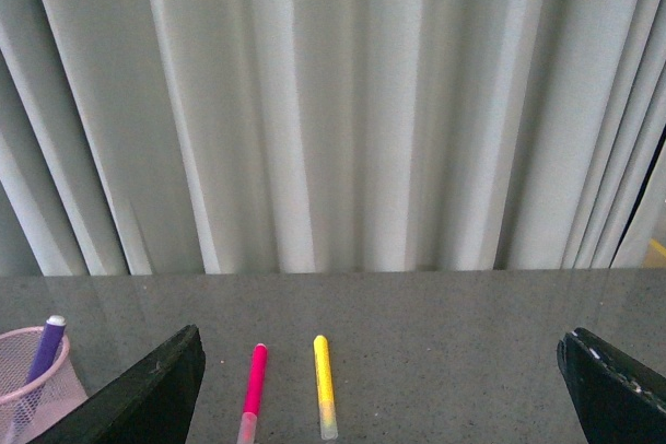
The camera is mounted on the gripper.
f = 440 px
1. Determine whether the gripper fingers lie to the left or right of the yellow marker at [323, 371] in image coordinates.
right
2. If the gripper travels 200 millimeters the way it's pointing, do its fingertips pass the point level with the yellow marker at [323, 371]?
no
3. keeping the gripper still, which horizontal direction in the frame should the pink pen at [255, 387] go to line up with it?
right
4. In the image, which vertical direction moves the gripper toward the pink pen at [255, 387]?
down
